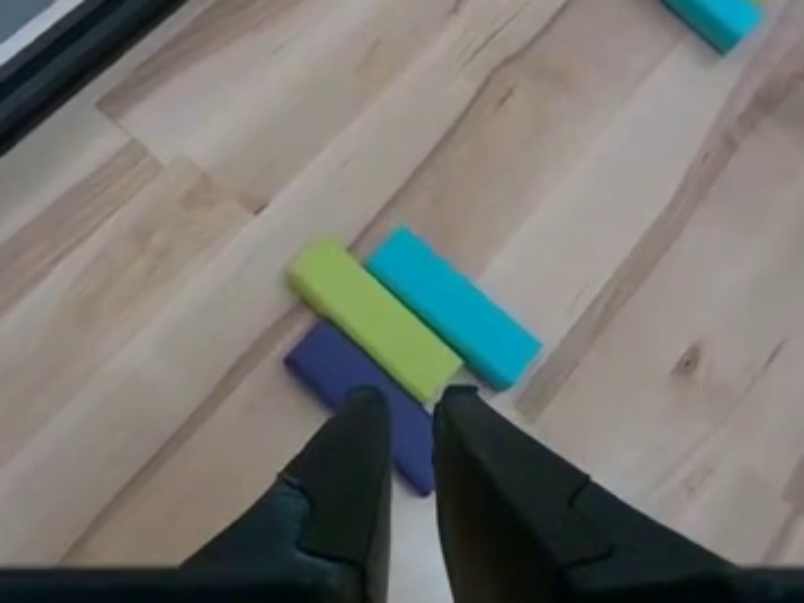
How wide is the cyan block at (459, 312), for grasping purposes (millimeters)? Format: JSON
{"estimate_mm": 24}
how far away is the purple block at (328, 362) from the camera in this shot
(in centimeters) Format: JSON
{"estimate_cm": 28}
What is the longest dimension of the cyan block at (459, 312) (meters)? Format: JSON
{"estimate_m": 0.08}
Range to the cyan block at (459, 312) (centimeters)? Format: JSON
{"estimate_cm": 29}
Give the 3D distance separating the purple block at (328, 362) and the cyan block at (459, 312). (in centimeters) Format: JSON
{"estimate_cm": 6}
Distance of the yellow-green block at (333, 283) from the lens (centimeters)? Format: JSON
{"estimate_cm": 29}
